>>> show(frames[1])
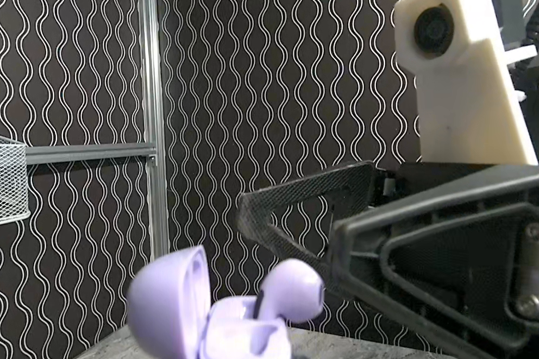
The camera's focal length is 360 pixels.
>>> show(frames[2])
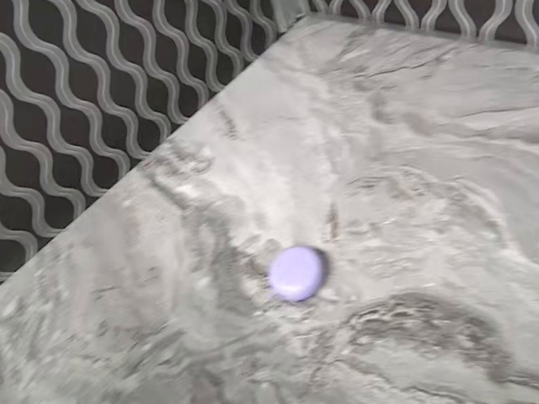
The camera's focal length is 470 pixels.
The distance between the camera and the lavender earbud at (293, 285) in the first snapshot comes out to 8.8 cm.
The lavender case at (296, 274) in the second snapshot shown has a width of 5.0 cm.
